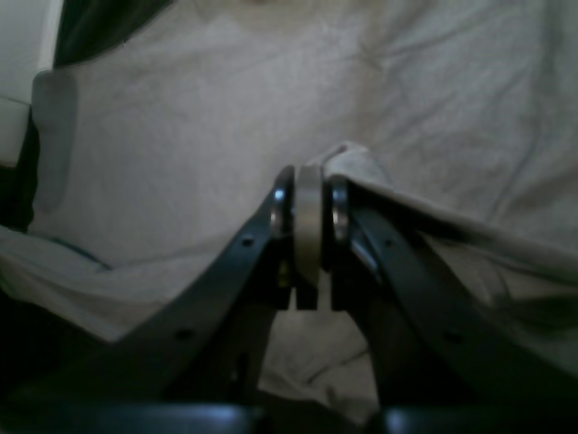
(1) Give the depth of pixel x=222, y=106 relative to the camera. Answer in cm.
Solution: I'd say 30.9 cm.
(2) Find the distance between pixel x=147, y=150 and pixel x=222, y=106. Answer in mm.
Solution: Around 116 mm, point to point.
